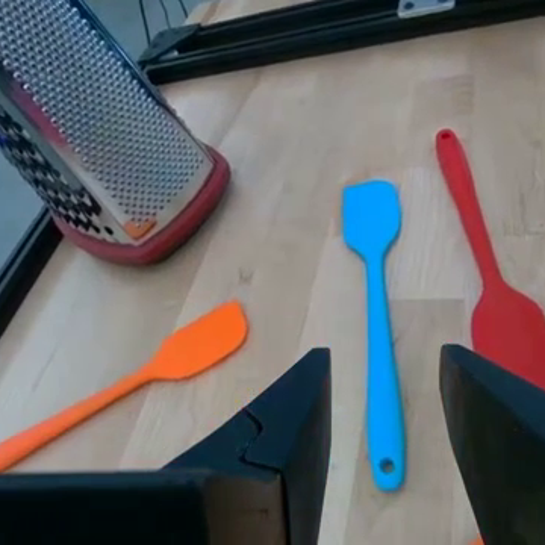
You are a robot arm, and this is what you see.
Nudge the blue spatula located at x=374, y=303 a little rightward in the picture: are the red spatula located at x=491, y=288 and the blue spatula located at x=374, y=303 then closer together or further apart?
closer together
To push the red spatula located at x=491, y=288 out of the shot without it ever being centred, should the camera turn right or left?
left
